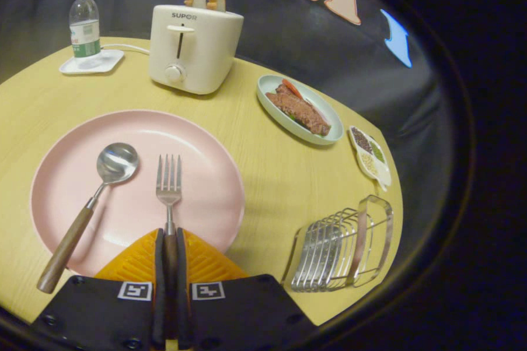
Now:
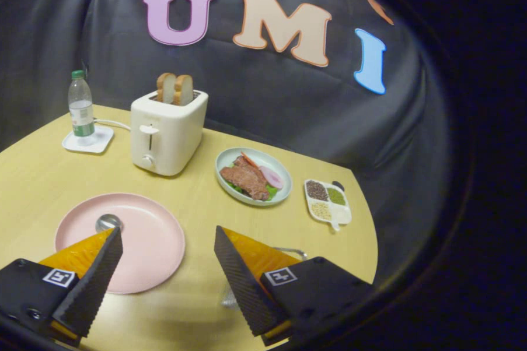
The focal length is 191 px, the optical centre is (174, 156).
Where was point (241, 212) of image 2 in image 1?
[294, 148]
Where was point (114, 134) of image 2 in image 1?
[124, 56]
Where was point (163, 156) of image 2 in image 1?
[196, 66]
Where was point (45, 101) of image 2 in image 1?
[43, 40]
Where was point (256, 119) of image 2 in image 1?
[289, 57]
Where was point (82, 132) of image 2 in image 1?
[85, 51]
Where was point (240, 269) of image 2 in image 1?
on the gripper
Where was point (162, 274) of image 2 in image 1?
[206, 238]
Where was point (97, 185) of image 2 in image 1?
[101, 107]
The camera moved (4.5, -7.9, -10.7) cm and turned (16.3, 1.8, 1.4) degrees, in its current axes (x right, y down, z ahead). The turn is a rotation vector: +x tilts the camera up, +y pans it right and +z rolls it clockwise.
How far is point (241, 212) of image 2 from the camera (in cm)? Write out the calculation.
Match in image 1: (294, 148)
Lens distortion: too large to triangulate
Depth: about 37.1 cm
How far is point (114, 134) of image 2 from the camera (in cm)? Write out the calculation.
Match in image 1: (124, 56)
Lens distortion: too large to triangulate
Depth: about 57.9 cm
